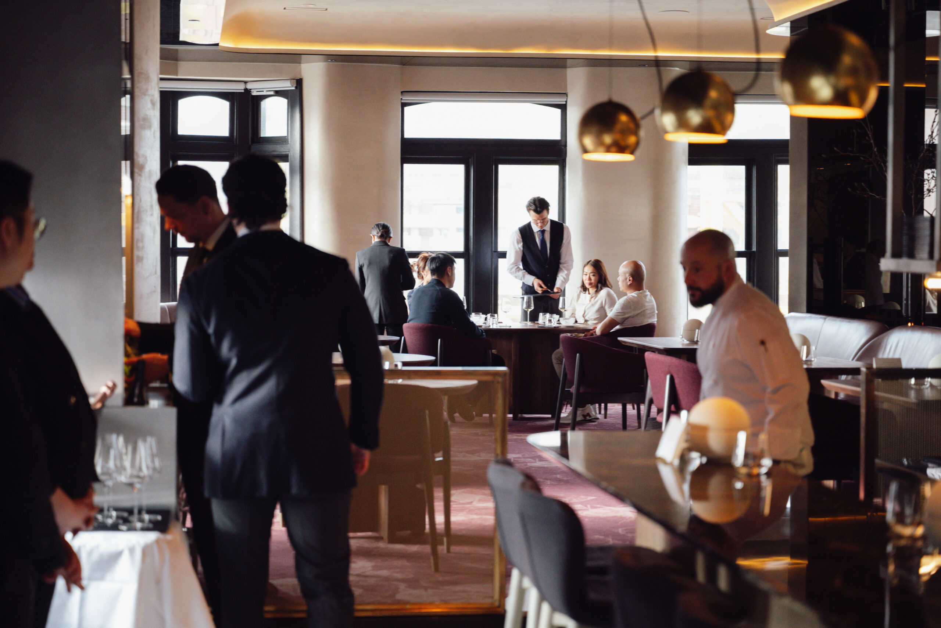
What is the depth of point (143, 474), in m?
4.878
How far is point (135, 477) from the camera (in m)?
4.758
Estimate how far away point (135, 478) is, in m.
4.758
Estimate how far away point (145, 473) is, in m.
4.878
